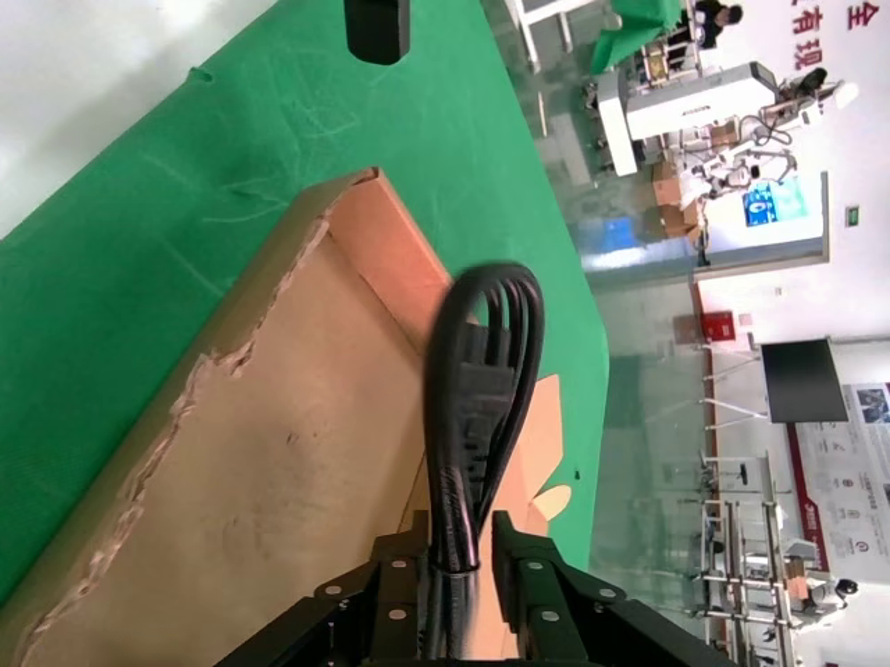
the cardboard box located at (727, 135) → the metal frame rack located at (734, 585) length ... 3675 mm
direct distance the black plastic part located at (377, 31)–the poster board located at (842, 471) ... 5714 mm
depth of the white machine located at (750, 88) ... 3599 mm
